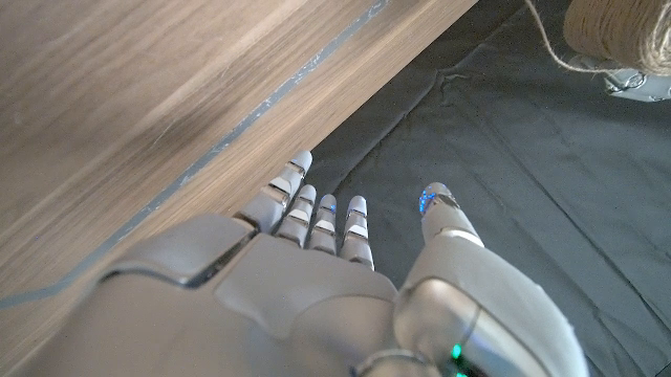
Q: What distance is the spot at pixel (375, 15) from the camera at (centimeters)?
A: 26.6
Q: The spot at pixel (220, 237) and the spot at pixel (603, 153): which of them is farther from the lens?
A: spot at pixel (603, 153)
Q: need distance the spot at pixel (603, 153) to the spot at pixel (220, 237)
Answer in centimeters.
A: 75.1
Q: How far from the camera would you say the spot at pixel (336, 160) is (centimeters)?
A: 50.9
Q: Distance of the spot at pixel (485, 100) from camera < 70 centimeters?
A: Yep.
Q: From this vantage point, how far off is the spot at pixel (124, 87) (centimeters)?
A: 13.2
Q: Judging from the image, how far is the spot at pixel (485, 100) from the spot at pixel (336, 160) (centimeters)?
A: 35.0
